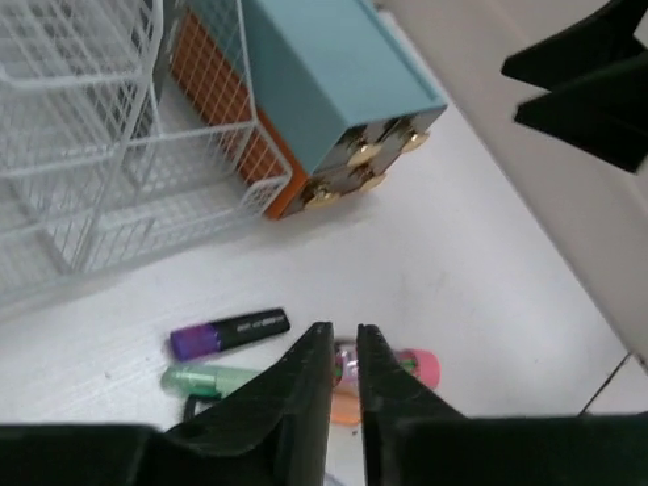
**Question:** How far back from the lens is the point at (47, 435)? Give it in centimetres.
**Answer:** 3.5cm

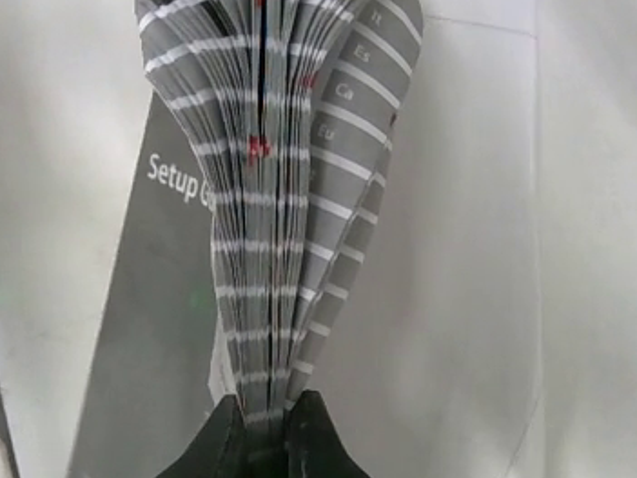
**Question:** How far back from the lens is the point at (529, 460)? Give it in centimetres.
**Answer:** 21.3cm

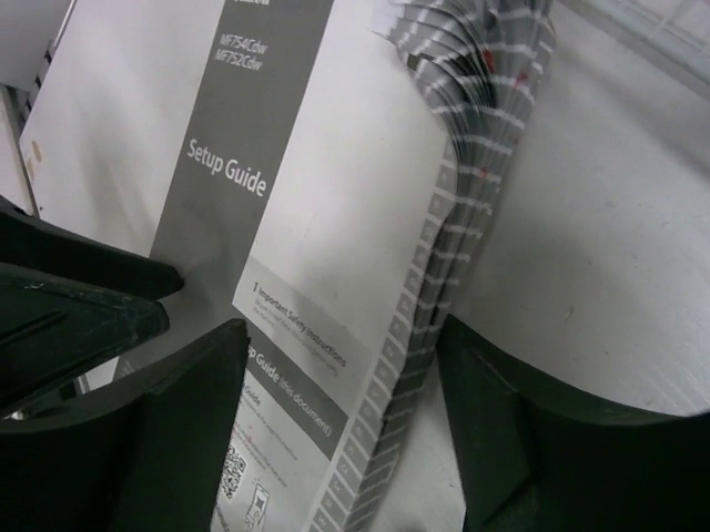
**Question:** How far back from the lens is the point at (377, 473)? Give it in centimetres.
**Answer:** 14.8cm

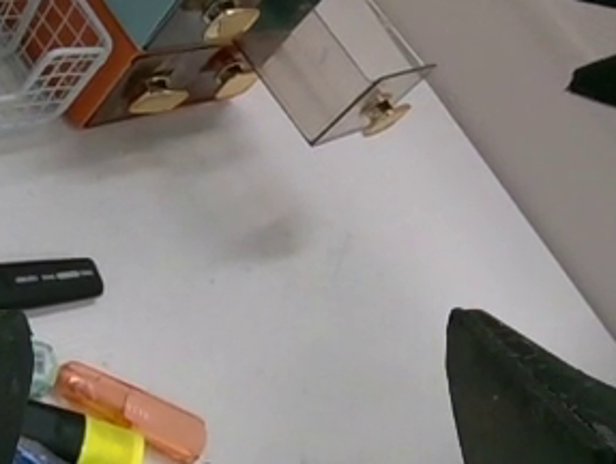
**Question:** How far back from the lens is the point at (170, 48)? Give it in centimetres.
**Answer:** 49.5cm

